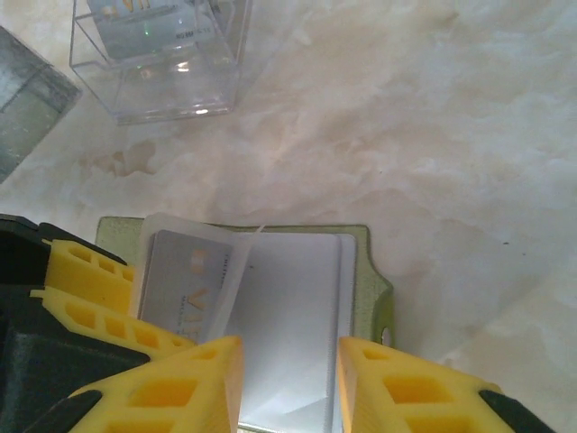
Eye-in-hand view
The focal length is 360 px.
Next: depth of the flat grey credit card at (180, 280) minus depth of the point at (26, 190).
-135 millimeters.
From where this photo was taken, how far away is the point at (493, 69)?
179 millimeters.
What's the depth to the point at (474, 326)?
155 millimeters.
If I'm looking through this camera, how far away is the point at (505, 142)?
169 millimeters.
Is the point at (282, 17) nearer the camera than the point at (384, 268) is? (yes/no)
No.
